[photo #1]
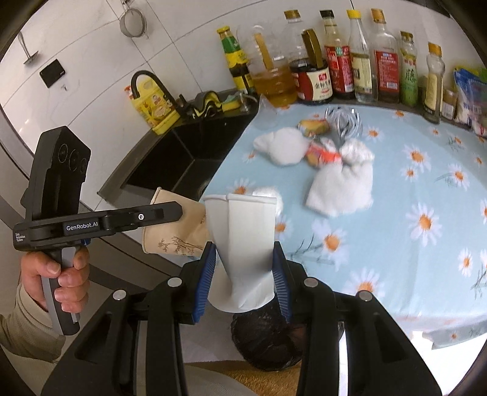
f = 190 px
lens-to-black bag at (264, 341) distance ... 20.0 inches
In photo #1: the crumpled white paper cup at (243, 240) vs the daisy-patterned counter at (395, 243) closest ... The crumpled white paper cup
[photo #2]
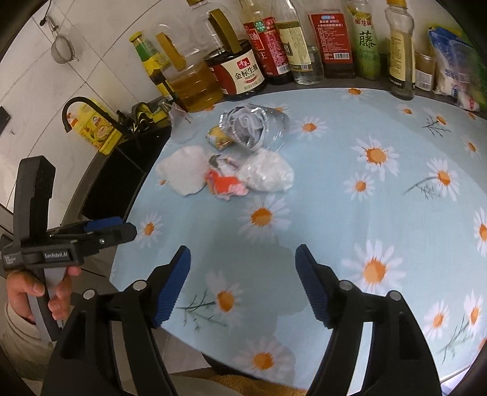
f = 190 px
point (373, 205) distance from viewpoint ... 6.2 inches
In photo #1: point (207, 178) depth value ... 27.8 inches
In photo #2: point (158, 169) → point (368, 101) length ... 14.0 inches
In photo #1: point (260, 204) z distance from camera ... 4.4 inches
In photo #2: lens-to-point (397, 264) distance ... 4.8 inches
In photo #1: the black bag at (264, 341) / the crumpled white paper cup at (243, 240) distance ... 23.9 inches
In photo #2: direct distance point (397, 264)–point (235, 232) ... 6.9 inches
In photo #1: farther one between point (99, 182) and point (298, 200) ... Point (99, 182)
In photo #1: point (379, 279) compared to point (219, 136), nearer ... Point (379, 279)
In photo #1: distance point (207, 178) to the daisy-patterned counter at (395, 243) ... 25.2 inches
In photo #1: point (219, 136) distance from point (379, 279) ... 23.9 inches
